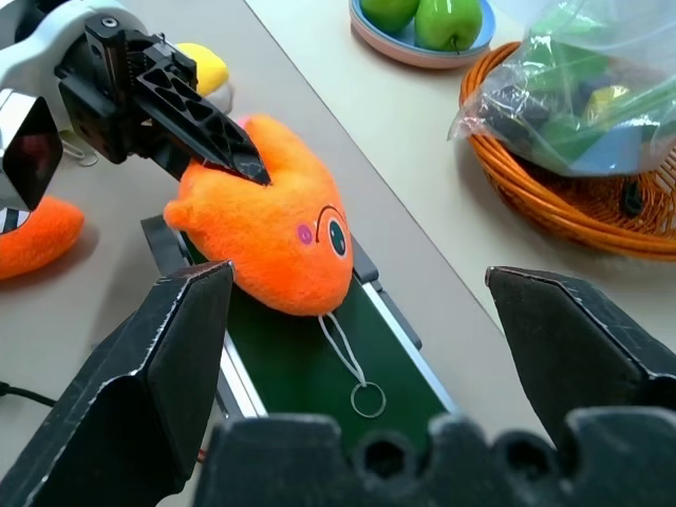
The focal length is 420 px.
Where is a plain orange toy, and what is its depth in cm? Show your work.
Position in the image: (282, 231)
Opposite edges: (223, 172), (349, 281)
Apparent size = √((349 − 223)² + (281 − 172)²) = 167 px
Real size ≈ 8.0 cm
Distance from the camera = focal length × real size ÷ apparent size = 420 × 8.0 ÷ 167 = 20.1 cm
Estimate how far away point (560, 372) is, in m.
0.075
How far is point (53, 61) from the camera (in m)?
0.173
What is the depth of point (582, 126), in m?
0.321
